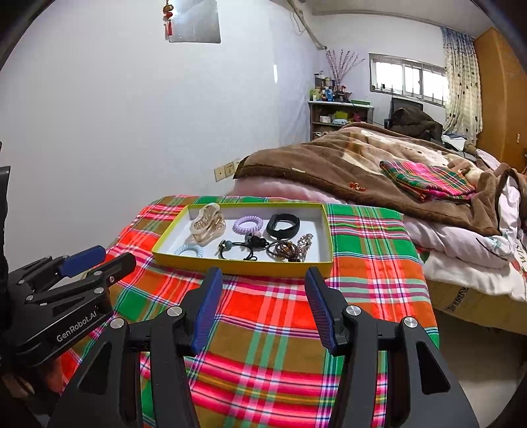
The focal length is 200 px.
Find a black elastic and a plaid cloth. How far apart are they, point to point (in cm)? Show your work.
Black elastic: pixel (282, 233), depth ≈ 33.2 cm
Plaid cloth: pixel (264, 369), depth ≈ 17.1 cm
Difference across the image ≈ 13.7 cm
Depth difference = 33.2 − 17.1 = 16.1 cm
Distance = √(difference across the image² + depth difference²) = √(13.7² + 16.1²) = 21.1 cm
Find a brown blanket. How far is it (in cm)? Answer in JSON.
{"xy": [348, 155], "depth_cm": 70.8}
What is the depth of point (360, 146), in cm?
80.1
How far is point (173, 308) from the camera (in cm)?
7.6
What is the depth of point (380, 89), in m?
1.80
